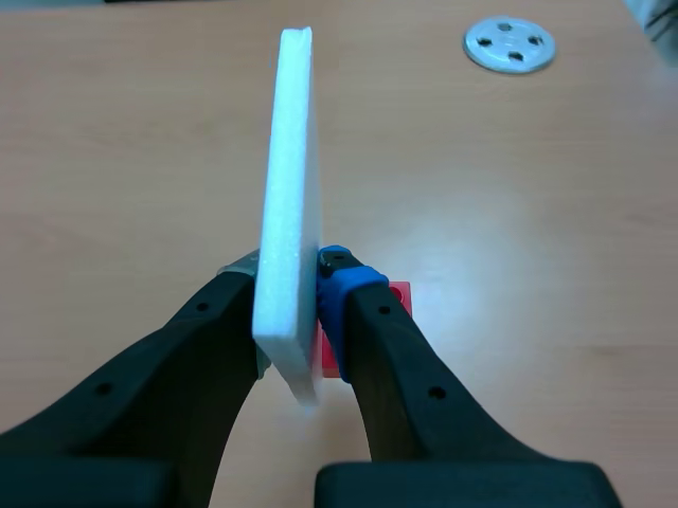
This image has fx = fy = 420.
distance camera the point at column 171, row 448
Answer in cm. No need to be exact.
Looks like 7 centimetres.

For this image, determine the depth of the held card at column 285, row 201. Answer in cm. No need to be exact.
9 centimetres from the camera.

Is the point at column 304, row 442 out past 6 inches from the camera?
Yes.

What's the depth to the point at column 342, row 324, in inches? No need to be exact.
I'd estimate 4 inches.

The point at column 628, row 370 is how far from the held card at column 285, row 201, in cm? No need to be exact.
About 22 centimetres, straight-line.

